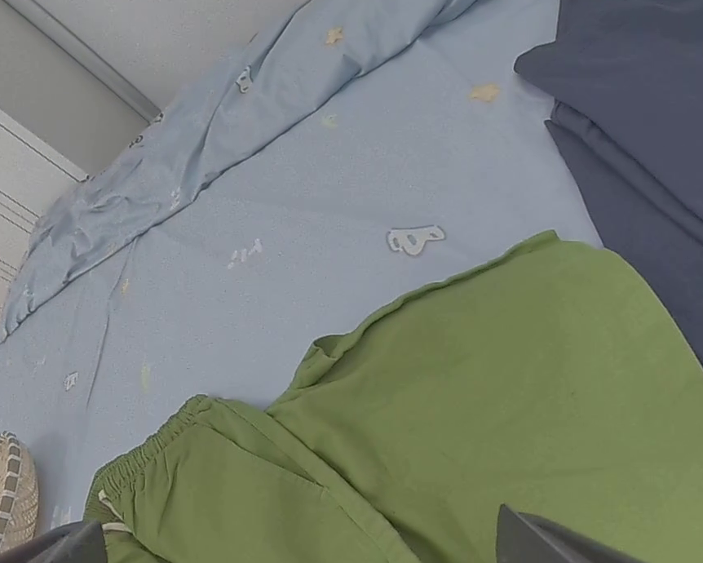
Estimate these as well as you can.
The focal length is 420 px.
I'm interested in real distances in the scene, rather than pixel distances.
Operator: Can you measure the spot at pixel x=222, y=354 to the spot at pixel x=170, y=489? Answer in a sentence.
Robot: As the crow flies, the spot at pixel x=222, y=354 to the spot at pixel x=170, y=489 is 0.153 metres.
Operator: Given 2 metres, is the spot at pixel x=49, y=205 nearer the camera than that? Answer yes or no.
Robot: Yes.
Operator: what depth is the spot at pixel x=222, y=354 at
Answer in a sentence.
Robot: The z-distance from the camera to the spot at pixel x=222, y=354 is 0.427 metres.
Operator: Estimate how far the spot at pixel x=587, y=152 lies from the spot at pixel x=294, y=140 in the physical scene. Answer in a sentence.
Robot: A straight line from the spot at pixel x=294, y=140 to the spot at pixel x=587, y=152 would be 0.398 metres long.
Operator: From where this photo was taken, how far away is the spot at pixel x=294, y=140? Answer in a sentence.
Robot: The camera sees the spot at pixel x=294, y=140 at a depth of 0.592 metres.
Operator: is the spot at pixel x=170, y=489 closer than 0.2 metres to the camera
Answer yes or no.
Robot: No.
